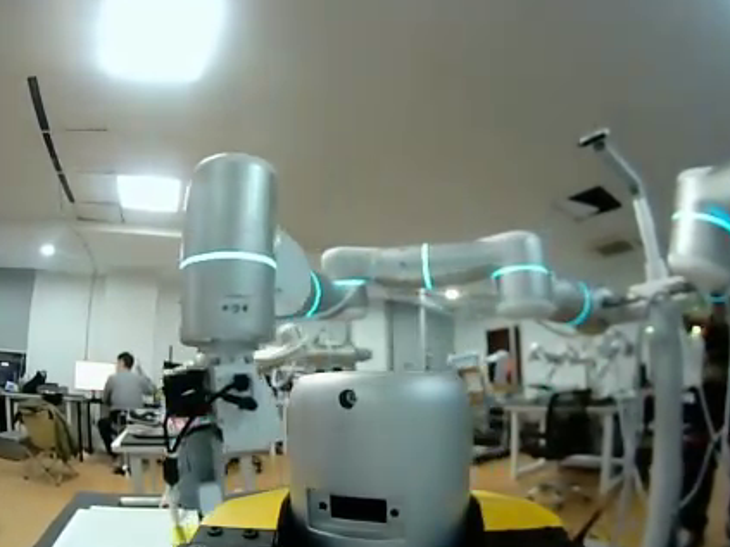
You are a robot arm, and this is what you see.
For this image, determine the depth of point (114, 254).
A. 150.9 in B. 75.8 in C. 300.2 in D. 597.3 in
A
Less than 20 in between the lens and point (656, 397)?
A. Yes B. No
B
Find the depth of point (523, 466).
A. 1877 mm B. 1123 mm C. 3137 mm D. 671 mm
C
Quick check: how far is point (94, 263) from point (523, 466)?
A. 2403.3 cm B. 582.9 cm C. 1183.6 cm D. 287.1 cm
B
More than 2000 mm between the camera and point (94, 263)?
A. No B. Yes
B
